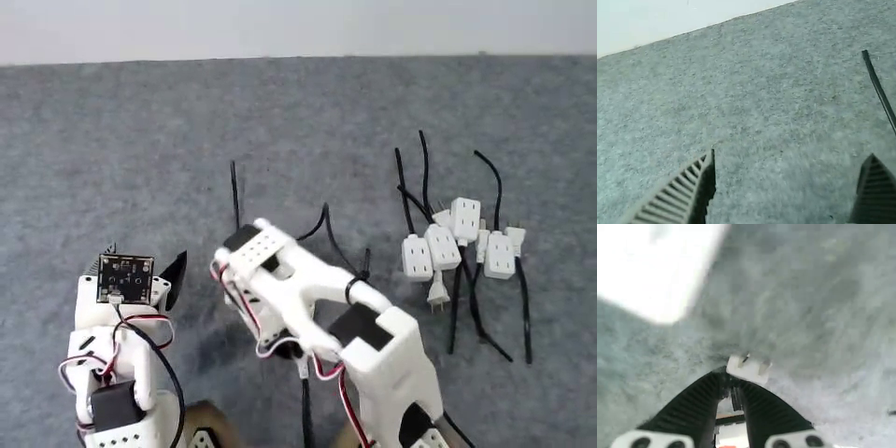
> I'd like the distance from the camera to the spot at pixel (880, 53). [metres]
0.294m.
> Compare the spot at pixel (679, 113) with the spot at pixel (882, 60): which one is closer to the camera?
The spot at pixel (882, 60).
> How much more distant from the viewpoint is the spot at pixel (683, 156) than the spot at pixel (874, 136), in metres?
0.052m.
> What's the depth of the spot at pixel (688, 101) in this frame, in metres?
0.341m.
> Estimate the camera's range to the spot at pixel (864, 26). [metres]
0.332m.
> I need the actual distance from the spot at pixel (683, 156) to the spot at pixel (882, 60), not the on-screen one. [metres]
0.230m.
> Give me the direct distance from the spot at pixel (864, 26) to the spot at pixel (679, 113). [metres]
0.249m.
